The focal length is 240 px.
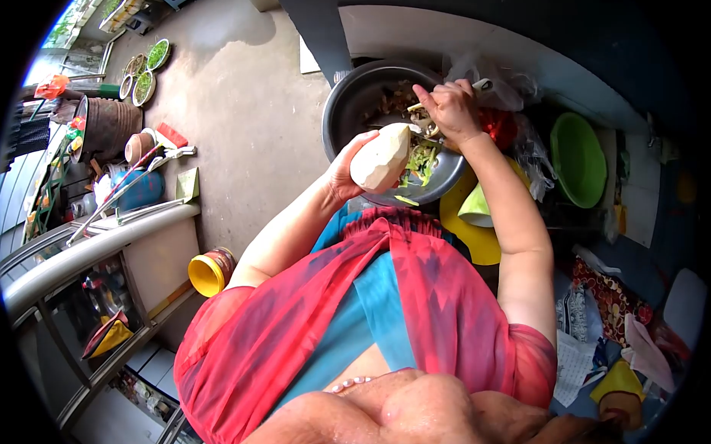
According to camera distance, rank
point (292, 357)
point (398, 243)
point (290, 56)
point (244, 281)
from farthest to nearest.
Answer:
point (290, 56), point (244, 281), point (398, 243), point (292, 357)

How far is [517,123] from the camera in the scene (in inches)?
22.18

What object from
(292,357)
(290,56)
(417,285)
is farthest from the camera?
(290,56)

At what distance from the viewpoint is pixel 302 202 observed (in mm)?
372

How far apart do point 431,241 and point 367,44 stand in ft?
1.851

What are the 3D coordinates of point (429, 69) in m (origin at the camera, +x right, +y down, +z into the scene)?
(0.194, -0.401, 0.502)

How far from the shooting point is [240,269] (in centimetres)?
34.6

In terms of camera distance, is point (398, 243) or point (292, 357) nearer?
point (292, 357)

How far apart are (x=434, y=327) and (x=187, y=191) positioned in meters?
1.952

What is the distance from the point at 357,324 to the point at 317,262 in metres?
0.090

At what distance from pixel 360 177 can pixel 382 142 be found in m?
0.061

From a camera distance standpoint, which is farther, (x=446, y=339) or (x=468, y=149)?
(x=468, y=149)

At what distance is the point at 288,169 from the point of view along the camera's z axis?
4.871 ft

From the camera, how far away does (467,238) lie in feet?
2.153

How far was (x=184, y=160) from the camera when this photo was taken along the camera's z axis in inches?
59.27

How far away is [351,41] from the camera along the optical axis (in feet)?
1.734

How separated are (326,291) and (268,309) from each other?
0.062 meters

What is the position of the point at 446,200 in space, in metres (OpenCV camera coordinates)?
(0.267, -0.063, 0.657)

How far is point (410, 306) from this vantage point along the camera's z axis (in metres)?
0.220

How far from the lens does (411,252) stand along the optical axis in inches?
10.84

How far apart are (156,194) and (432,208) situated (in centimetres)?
216.6

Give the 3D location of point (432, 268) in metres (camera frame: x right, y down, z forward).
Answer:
(0.087, 0.052, 0.250)

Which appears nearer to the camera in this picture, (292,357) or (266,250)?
(292,357)
